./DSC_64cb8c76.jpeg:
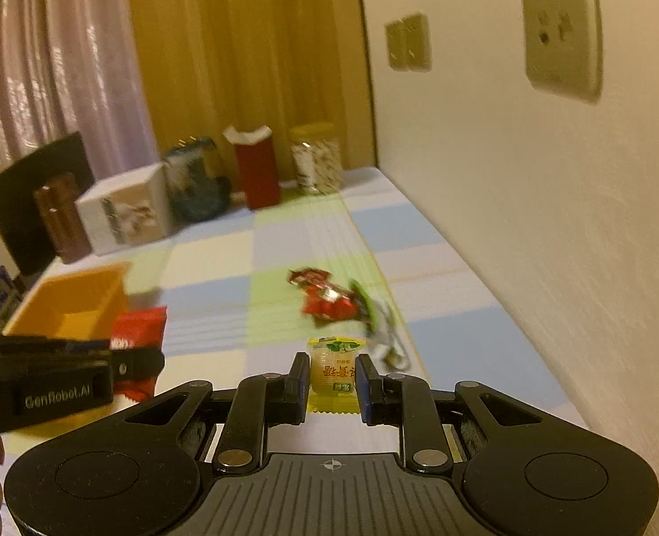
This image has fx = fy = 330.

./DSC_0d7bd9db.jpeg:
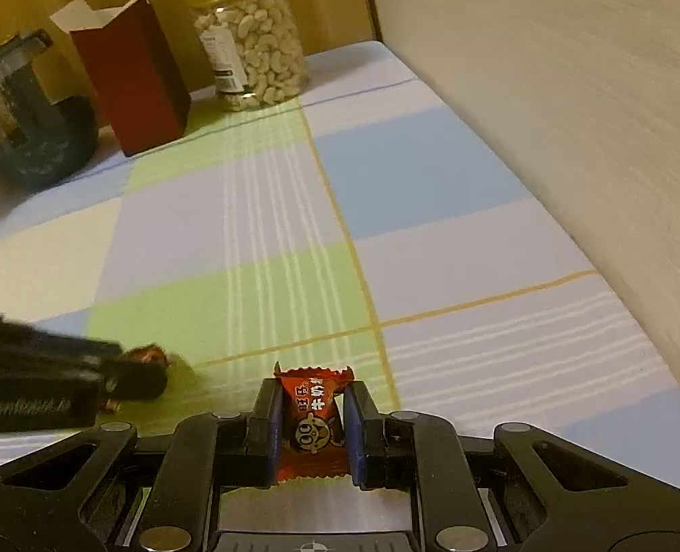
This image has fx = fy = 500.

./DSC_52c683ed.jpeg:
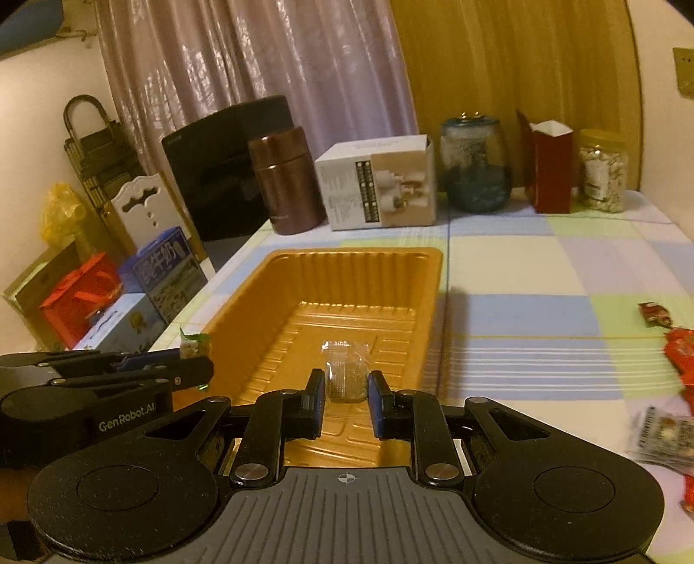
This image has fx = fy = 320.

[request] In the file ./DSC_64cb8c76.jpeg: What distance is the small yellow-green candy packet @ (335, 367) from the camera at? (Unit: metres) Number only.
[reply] 0.133
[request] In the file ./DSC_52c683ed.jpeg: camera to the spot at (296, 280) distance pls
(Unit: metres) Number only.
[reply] 0.400
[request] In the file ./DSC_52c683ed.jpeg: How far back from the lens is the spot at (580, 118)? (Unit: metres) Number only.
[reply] 0.431
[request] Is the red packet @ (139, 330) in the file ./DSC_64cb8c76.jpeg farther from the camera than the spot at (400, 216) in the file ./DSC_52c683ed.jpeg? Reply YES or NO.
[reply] NO
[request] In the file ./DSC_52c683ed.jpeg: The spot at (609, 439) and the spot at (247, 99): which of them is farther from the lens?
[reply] spot at (247, 99)
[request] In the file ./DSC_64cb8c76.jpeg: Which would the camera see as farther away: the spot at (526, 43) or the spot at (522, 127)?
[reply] spot at (522, 127)
